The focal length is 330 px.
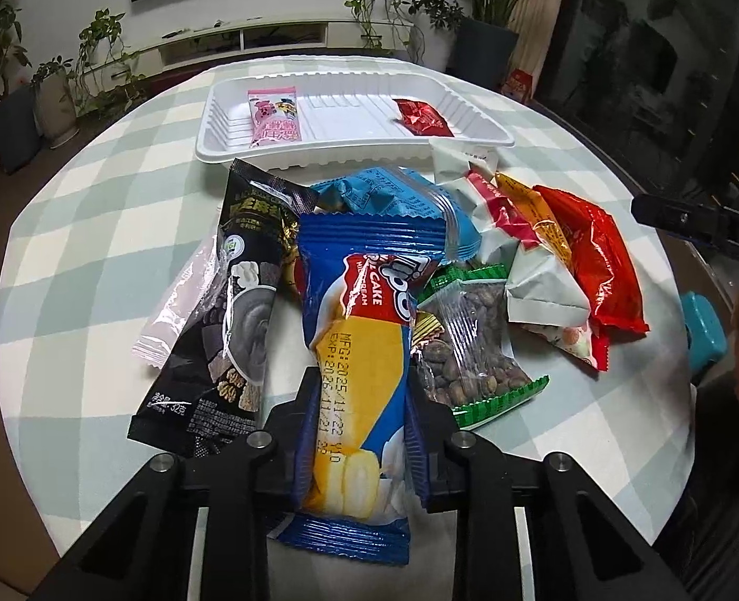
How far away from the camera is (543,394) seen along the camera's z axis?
0.557 feet

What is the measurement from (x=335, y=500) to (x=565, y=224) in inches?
10.24

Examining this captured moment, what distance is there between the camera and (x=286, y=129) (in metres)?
0.265

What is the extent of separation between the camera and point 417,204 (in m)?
0.175

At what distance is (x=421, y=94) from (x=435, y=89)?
2.5cm

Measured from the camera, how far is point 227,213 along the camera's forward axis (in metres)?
0.164

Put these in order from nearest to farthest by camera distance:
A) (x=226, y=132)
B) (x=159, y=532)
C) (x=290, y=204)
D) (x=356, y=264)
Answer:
(x=159, y=532) → (x=356, y=264) → (x=290, y=204) → (x=226, y=132)

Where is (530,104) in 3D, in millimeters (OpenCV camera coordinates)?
(1379, -1652, 2152)

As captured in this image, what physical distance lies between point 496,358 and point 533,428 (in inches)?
2.04

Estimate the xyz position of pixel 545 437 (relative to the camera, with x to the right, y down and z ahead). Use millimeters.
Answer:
(101, 78, 154)

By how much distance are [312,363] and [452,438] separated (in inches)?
4.06

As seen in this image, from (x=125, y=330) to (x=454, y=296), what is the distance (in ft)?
0.642

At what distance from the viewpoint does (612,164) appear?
185.8cm

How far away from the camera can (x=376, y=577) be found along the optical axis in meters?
0.108

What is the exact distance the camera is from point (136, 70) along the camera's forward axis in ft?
4.108

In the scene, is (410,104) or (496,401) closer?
(496,401)

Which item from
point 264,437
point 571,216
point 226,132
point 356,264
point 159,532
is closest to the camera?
point 159,532

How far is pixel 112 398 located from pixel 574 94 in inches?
131.61

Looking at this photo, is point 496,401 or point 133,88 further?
point 133,88

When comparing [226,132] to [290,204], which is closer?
[290,204]

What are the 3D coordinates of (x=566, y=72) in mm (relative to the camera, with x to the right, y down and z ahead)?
(1767, -2015, 1954)

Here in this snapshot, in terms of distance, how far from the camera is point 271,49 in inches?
61.51

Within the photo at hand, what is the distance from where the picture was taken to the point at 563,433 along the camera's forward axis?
0.156 metres
